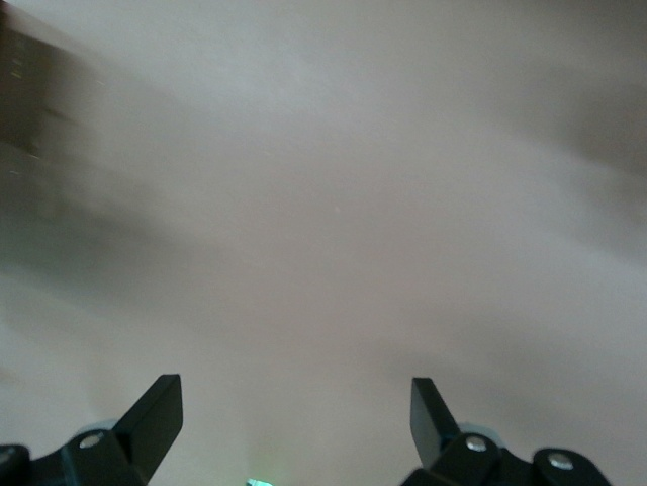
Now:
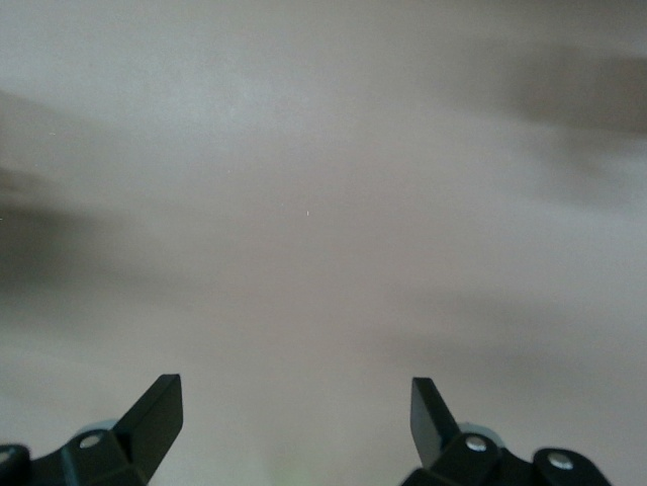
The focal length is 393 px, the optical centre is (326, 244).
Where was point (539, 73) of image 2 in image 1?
[607, 109]
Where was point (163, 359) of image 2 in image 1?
[169, 324]
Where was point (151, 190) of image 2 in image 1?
[186, 157]
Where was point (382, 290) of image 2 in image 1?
[397, 299]
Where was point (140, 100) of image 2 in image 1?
[191, 65]
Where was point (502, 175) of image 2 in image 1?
[545, 208]
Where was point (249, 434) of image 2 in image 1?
[238, 412]
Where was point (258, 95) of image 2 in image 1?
[310, 81]
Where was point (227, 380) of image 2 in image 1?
[228, 356]
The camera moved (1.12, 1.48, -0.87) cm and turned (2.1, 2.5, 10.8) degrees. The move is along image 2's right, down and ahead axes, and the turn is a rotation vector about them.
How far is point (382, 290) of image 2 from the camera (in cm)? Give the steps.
Same point in image 1: (397, 299)
Lens distortion: small
Without the rotation = (397, 299) rotated by (-2.1, -2.5, -10.8) degrees = (390, 301)
Disparity in y = 301 - 290 = 11 px
Pixels from centre = 301 - 244 = 57 px
Depth = (focal length × move down - pixels from centre × move ahead) / disparity = (393 × 1.48 - 57 × (-0.87)) / 11 = (581.64 - (-49.59)) / 11 = 631.23 / 11 = 57.4 cm
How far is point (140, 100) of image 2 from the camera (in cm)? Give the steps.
Same point in image 1: (191, 65)
Lens distortion: small
Without the rotation = (191, 65) rotated by (-2.1, -2.5, -10.8) degrees = (144, 109)
Disparity in y = 109 - 100 = 9 px, too small to triangulate
Depth by eye ≈ 57.1 cm
